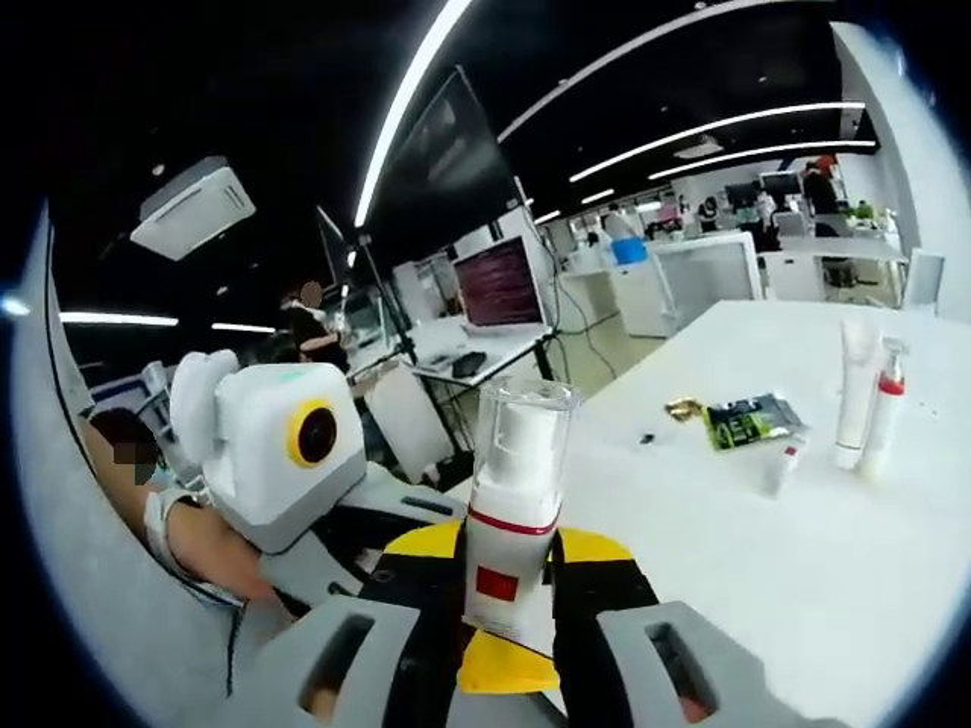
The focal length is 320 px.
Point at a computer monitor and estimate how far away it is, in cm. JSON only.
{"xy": [496, 284], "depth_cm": 82.0}
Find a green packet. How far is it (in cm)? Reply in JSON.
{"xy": [739, 423], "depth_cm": 39.0}
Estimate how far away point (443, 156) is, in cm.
60.9
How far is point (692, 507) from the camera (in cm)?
31.0
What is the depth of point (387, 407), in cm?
173.7
